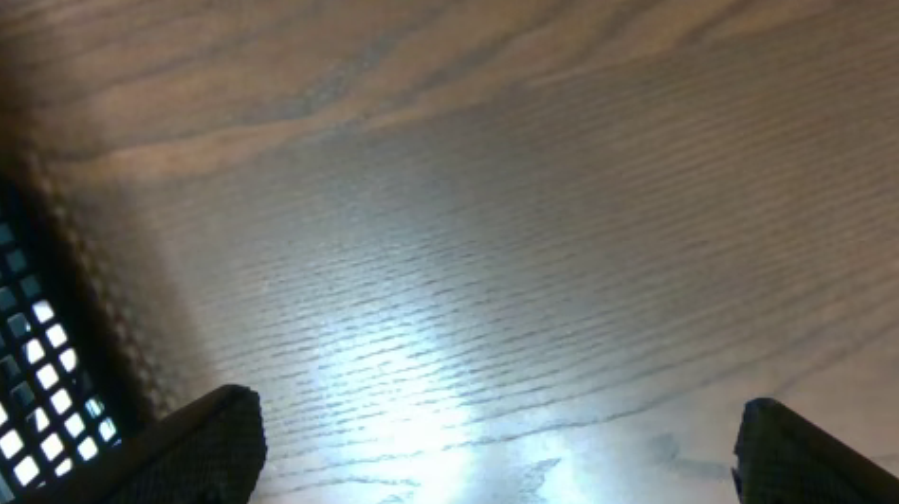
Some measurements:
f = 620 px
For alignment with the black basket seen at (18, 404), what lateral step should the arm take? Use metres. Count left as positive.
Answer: 0.185
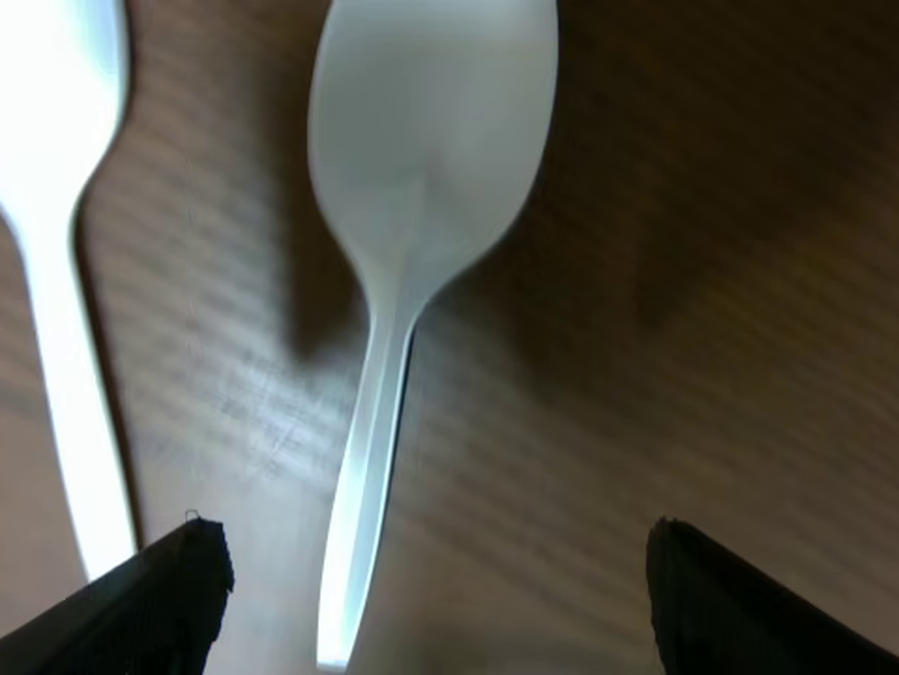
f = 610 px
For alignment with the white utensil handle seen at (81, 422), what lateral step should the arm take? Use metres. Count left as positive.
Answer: 0.072
